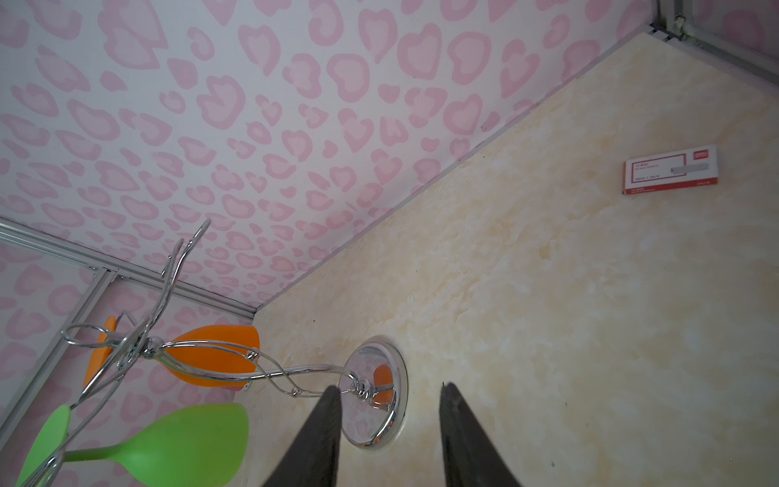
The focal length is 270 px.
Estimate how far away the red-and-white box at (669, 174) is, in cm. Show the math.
Real size ≈ 4.1 cm
Edges: (667, 153), (671, 189)
Size in pixels = √((671 - 667)² + (189 - 153)²) = 36 px
Distance = focal length × real size / size in pixels = 270 × 4.1 / 36 = 30.8 cm
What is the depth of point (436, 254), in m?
0.48
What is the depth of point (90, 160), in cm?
54.1
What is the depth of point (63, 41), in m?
0.41
